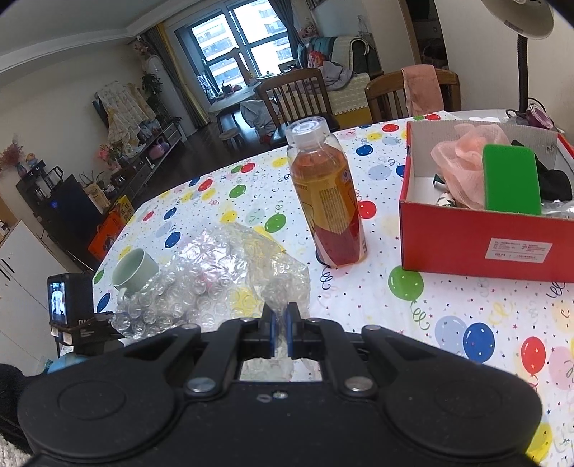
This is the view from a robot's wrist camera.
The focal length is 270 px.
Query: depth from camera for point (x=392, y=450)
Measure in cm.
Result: ~3.5 centimetres
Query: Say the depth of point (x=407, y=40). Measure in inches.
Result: ~55.9 inches
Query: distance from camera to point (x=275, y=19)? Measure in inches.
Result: ~133.2 inches
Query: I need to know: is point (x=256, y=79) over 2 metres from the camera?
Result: Yes
